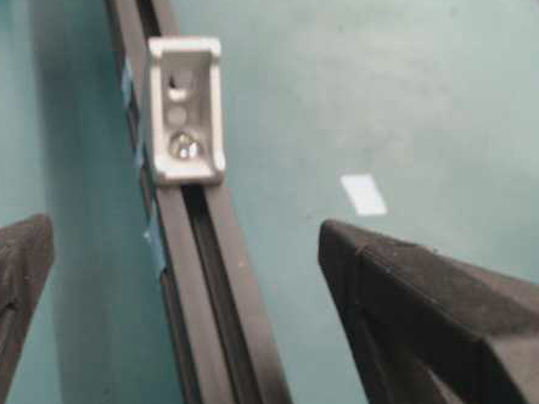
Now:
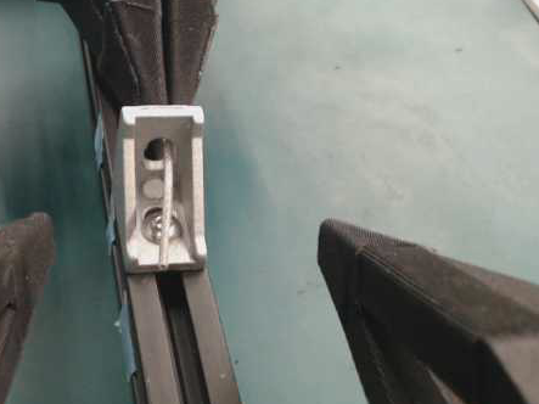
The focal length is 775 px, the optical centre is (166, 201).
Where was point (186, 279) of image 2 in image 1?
[208, 190]
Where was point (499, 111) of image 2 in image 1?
[491, 64]
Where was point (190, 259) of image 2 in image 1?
[210, 173]
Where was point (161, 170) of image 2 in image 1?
[183, 100]
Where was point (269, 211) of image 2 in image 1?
[280, 150]
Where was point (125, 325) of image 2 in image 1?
[155, 231]
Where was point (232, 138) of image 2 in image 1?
[245, 89]
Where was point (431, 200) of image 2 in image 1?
[427, 140]
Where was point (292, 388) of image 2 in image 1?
[303, 297]
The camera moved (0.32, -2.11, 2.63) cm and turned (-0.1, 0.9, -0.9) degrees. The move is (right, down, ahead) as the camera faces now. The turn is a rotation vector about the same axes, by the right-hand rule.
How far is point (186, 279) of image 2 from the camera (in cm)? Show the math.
Same point in image 1: (208, 190)
Lens distortion: small
Corrected for the turn = (208, 190) rotated by (0.1, -0.9, 0.9) degrees = (196, 189)
Parallax in y = 189 − 279 = -90 px
Pixels from centre = 189 − 201 = -12 px
Depth = (focal length × move down − pixels from centre × move ahead) ÷ parallax = (775 × (-2.11) − (-12) × 2.63) ÷ (-90) = (-1635.25 − (-31.56)) ÷ (-90) = -1603.69 ÷ (-90) = 17.8 cm
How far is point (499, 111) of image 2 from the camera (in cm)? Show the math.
Same point in image 1: (491, 64)
Lens distortion: small
Corrected for the turn = (491, 64) rotated by (0.1, -0.9, 0.9) degrees = (479, 68)
Parallax in y = 68 − 111 = -43 px
Pixels from centre = 68 − 201 = -133 px
Depth = (focal length × move down − pixels from centre × move ahead) ÷ parallax = (775 × (-2.11) − (-133) × 2.63) ÷ (-43) = (-1635.25 − (-349.79)) ÷ (-43) = -1285.46 ÷ (-43) = 29.9 cm
